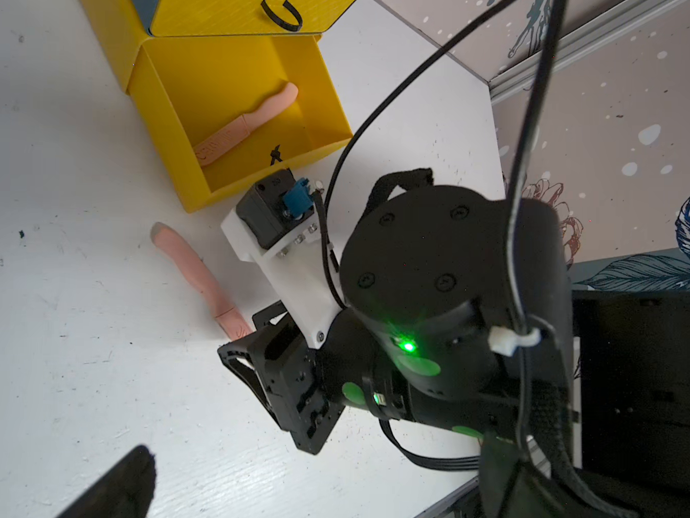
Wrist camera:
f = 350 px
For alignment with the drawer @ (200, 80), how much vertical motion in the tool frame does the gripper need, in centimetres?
8.4 centimetres up.
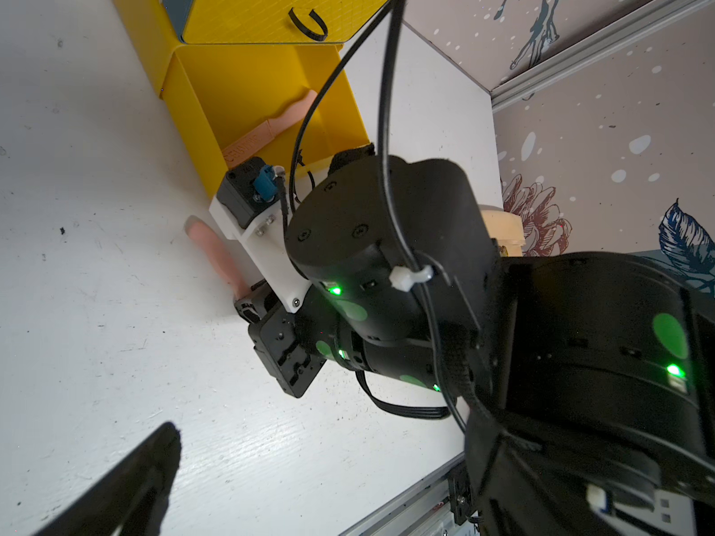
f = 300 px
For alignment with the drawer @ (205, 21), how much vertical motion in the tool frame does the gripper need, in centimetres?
13.2 centimetres up.
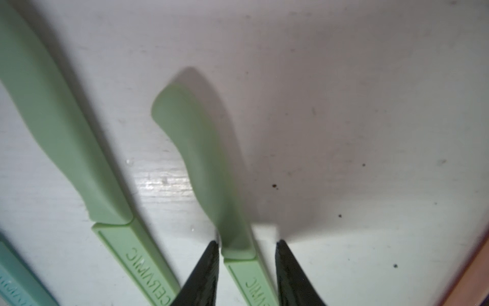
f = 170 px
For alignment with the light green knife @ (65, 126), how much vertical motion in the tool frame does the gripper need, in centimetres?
6.7 centimetres up.
